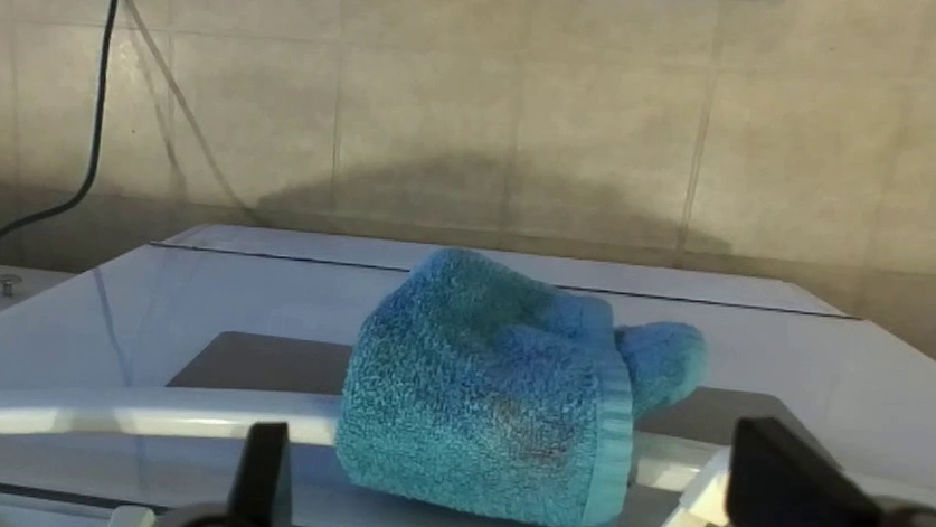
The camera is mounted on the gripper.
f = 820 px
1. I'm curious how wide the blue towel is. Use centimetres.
roughly 11.8 centimeters
